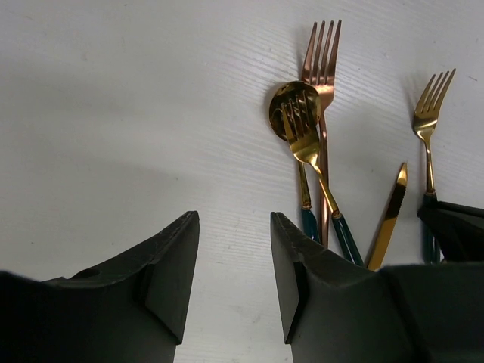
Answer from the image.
Gripper tips nearest to the copper fork at column 322, row 60 or the gold spoon at column 290, row 102? Answer in JSON. -> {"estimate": "gold spoon"}
In the photo, does the gold fork at column 308, row 147 appear to the left of the hand? Answer in JSON. -> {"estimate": false}
How much more must the gripper move forward for its fingers to be level with the gold fork at column 308, row 147 in cm? Answer in JSON. -> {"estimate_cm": 8.2}
